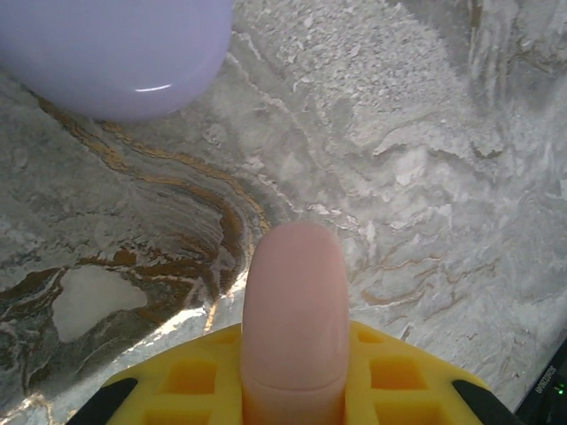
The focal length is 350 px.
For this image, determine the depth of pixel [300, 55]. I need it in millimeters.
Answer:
111 mm.
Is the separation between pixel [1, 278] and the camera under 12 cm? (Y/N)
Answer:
Y
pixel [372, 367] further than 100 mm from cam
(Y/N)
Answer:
N
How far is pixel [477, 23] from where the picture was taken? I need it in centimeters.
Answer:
It's roughly 17 cm from the lens.
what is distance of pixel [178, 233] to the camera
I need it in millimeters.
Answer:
98 mm from the camera.
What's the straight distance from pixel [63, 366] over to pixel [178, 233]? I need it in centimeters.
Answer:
~4 cm
